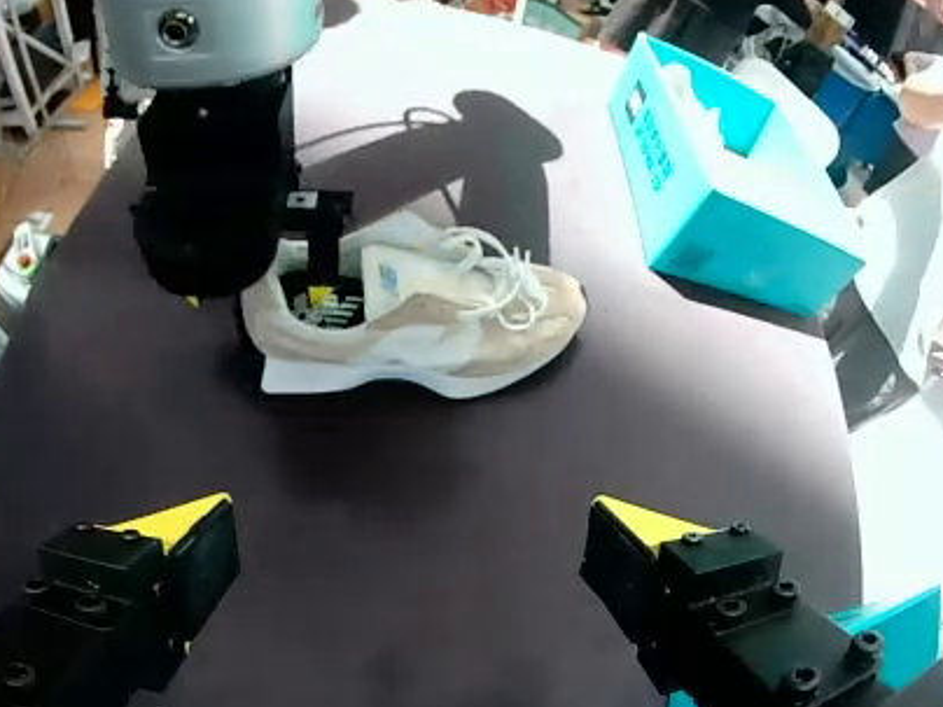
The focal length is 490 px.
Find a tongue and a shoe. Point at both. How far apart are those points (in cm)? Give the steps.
Tongue: at (393, 271), depth ≈ 34.1 cm
Shoe: at (439, 311), depth ≈ 32.6 cm
Gap across the image ≈ 4.2 cm
Depth gap = 34.1 − 32.6 = 1.5 cm
Distance = √(gap across the image² + depth gap²) = √(4.2² + 1.5²) = 4.5 cm
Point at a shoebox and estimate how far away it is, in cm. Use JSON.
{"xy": [741, 213], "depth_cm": 42.0}
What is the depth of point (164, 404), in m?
0.360
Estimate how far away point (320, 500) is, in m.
0.345
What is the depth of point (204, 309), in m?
0.410
